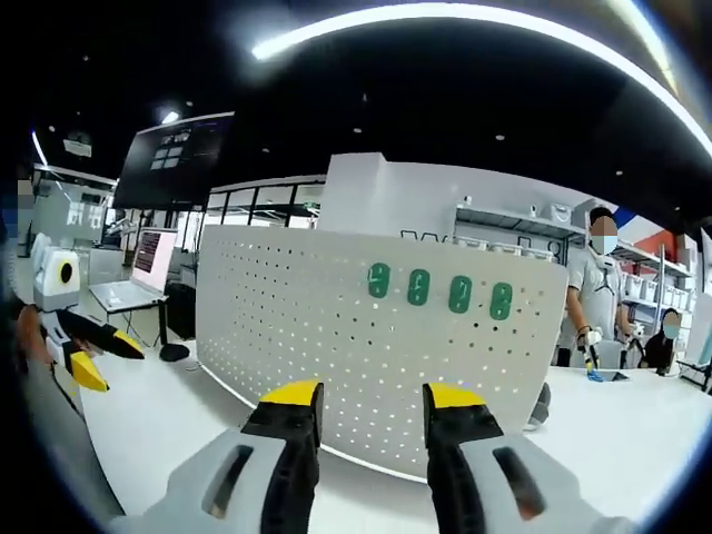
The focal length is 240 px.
The white perforated mounting plate near <334, 334> sits 12.8 inches from the camera.
The point at <537, 393> sits 8.6 inches from the camera.
The point at <186, 293> sits 81.7 inches from the camera.
The point at <223, 392> sits 16.0 inches from the camera.
The point at <456, 258> sits 10.5 inches from the camera.
The point at <418, 227> sits 107.9 inches from the camera.
